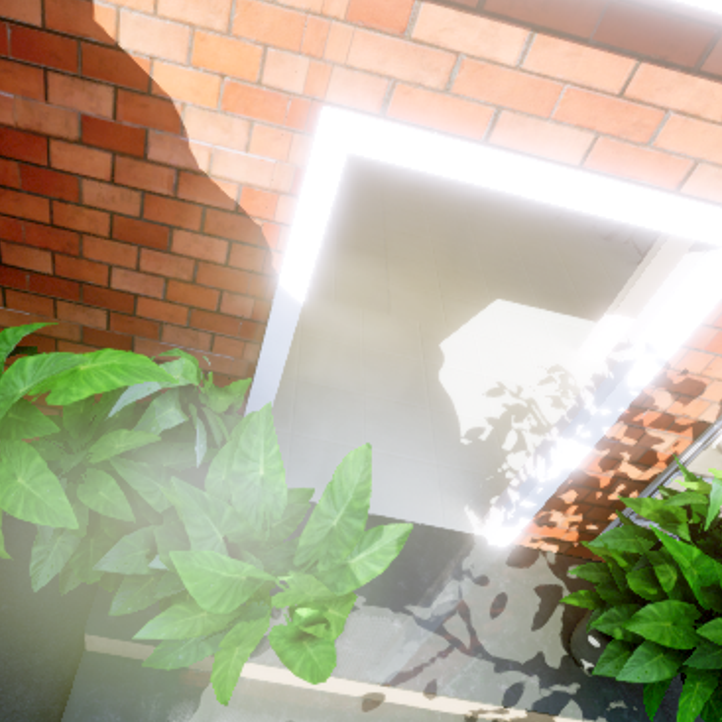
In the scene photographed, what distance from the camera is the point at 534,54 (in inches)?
85.3

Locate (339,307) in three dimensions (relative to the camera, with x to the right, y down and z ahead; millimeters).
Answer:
(-210, -431, 5295)

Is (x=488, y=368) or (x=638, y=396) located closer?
(x=638, y=396)

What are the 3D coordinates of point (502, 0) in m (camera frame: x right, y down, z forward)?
(0.42, -1.10, 2.06)

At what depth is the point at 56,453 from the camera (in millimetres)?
2111

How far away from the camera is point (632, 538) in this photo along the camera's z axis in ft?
9.90

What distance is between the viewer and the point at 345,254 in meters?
5.95

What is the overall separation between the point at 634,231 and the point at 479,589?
220 inches

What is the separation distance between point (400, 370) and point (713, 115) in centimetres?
288

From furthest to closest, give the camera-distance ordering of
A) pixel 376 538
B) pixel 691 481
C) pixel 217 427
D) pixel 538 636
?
pixel 538 636
pixel 691 481
pixel 217 427
pixel 376 538

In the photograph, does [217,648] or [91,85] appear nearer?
[217,648]

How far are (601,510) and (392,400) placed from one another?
60.7 inches

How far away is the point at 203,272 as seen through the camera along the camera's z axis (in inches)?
105

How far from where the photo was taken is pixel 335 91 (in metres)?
2.21

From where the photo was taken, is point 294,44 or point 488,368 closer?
point 294,44

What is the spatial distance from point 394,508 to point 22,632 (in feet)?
7.15

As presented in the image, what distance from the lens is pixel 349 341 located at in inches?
197

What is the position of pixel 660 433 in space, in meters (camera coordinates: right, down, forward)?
(1.46, 0.37, 3.34)

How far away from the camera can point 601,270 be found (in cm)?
723

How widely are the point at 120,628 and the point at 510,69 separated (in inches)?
111

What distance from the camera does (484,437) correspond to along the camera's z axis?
4.63 metres

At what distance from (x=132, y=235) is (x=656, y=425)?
2.64m

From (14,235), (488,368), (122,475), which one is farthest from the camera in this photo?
(488,368)
